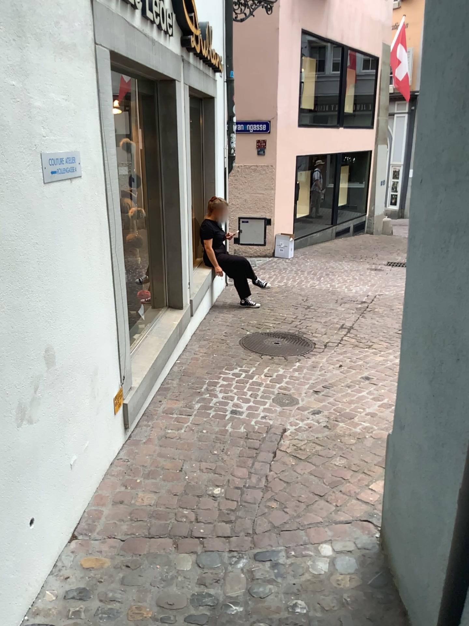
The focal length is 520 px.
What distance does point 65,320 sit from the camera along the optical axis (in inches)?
87.0

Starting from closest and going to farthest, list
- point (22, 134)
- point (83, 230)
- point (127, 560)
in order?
point (22, 134) < point (127, 560) < point (83, 230)

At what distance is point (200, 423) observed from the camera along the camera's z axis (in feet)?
11.2

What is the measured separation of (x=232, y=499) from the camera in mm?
2629

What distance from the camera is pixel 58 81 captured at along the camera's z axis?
208 centimetres

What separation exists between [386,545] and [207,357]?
267 cm

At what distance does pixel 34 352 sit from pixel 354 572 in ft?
5.06

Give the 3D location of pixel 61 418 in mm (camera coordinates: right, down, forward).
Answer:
(-723, 469, 2178)

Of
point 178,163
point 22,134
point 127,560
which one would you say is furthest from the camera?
point 178,163

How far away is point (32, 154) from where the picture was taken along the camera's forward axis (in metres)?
1.83

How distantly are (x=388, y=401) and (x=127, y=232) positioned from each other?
93.3 inches

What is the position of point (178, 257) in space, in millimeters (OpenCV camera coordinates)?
(-493, -440, 4641)

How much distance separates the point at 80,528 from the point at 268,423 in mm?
1416

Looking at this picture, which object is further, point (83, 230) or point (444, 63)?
point (83, 230)

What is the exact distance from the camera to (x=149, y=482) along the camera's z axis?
9.00 feet

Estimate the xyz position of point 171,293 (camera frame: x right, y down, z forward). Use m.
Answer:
(-0.56, -0.11, 4.68)

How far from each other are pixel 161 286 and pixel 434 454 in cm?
330

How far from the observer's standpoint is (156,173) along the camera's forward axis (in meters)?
4.31

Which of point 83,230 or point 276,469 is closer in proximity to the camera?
point 83,230

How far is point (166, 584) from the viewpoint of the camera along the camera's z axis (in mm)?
2074

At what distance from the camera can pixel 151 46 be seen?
3.39 meters

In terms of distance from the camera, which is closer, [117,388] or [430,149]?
[430,149]

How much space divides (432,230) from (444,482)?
777 mm
